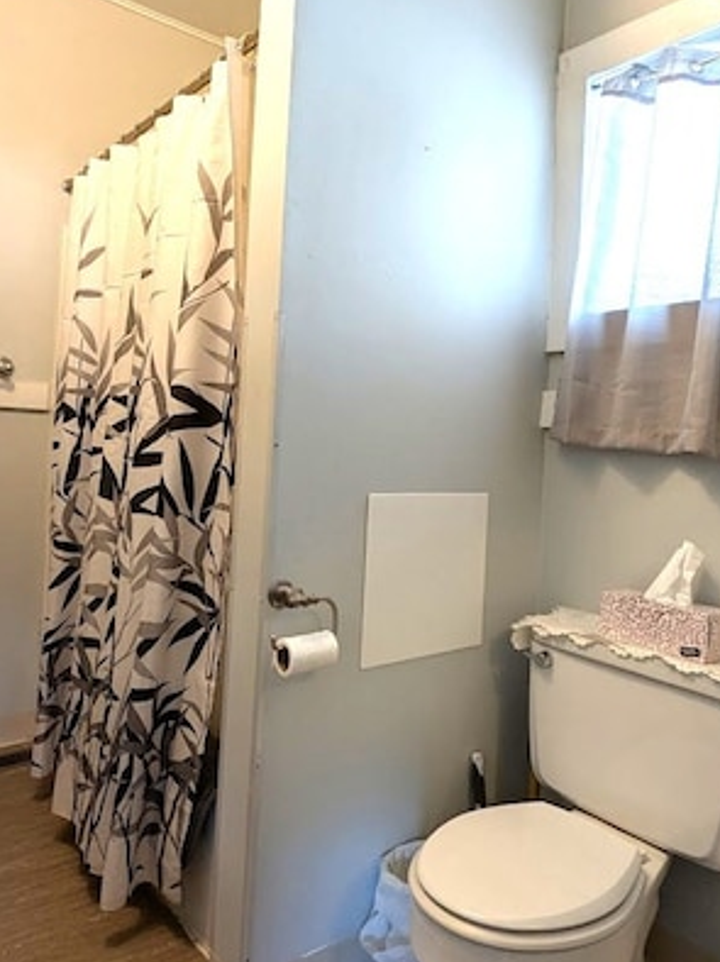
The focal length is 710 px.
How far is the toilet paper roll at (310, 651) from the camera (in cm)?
125.6
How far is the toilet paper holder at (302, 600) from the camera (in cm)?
129.4
